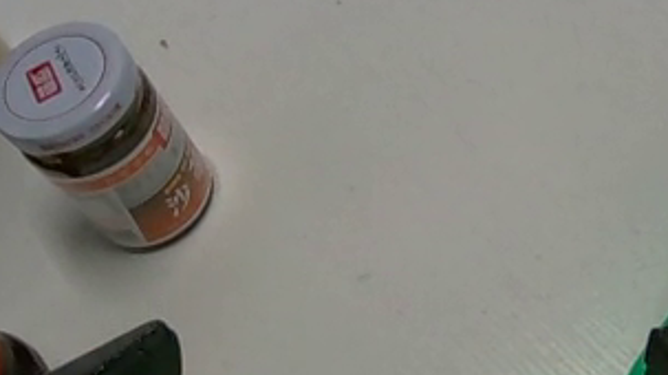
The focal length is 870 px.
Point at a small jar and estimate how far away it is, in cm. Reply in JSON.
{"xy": [73, 98], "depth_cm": 34.4}
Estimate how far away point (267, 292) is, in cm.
39.7
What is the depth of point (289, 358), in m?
0.379
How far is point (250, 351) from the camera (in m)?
0.384
